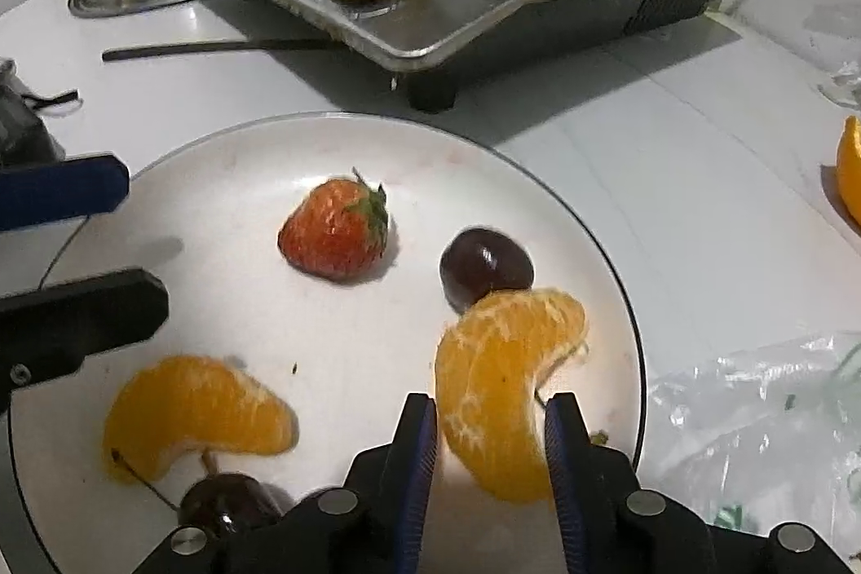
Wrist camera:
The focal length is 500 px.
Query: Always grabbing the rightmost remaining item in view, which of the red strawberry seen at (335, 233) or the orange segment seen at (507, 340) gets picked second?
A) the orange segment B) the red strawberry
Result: B
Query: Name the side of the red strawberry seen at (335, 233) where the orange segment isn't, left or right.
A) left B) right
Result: A
